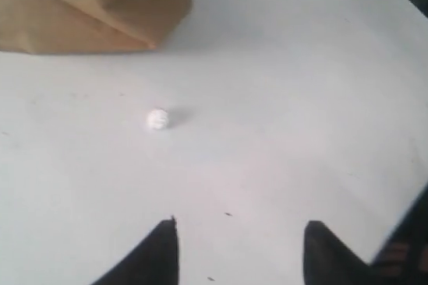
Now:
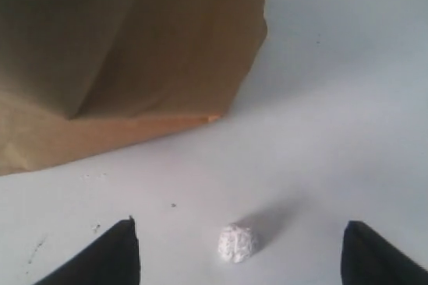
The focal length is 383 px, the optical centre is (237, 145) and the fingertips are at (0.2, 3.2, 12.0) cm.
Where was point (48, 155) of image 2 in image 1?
[45, 44]
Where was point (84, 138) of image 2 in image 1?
[70, 39]
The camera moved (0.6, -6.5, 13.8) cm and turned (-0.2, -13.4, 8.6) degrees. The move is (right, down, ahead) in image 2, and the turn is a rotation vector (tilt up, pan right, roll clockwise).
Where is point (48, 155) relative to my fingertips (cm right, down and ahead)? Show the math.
Same point in image 1: (45, 44)
Lens distortion: small
Without the rotation = (45, 44) rotated by (0.2, 13.4, -8.6) degrees = (135, 72)
Shift in x = 135 - 48 = 87 px
Pixels from centre = 135 - 237 = -102 px
Depth = (focal length * move right - pixels from centre * move ahead) / shift = (383 * 0.6 - (-102) * 13.8) / 87 = (229.8 - (-1407.6)) / 87 = 1637.4 / 87 = 18.8 cm
Right of the camera = (x - centre x) * depth / focal length = (48 - 237) * 18.8 / 383 = -9.3 cm
Down from the camera = (y - centre y) * depth / focal length = (155 - 145) * 18.8 / 383 = 0.5 cm
From the fingertips = (right, down, depth) - fingertips = (-9.3, 0.5, 18.8) - (0.2, 3.2, 12.0) = (-9.5, -2.7, 6.8) cm
Would closing now pinch that exact spot? no
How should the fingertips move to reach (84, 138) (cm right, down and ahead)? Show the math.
Same point in image 1: (70, 39)
Lens distortion: small
Without the rotation = (70, 39) rotated by (0.2, 13.4, -8.6) degrees = (155, 63)
Shift in y = 63 - 138 = -75 px
Pixels from centre = 63 - 145 = -82 px
Depth = (focal length * move down - pixels from centre * move ahead) / shift = (383 * (-6.5) - (-82) * 13.8) / (-75) = (-2489.5 - (-1131.6)) / (-75) = -1357.9 / (-75) = 18.1 cm
Right of the camera = (x - centre x) * depth / focal length = (84 - 237) * 18.1 / 383 = -7.2 cm
Down from the camera = (y - centre y) * depth / focal length = (138 - 145) * 18.1 / 383 = -0.3 cm
From the fingertips = (right, down, depth) - fingertips = (-7.2, -0.3, 18.1) - (0.2, 3.2, 12.0) = (-7.4, -3.5, 6.1) cm
Would closing now pinch that exact spot? no
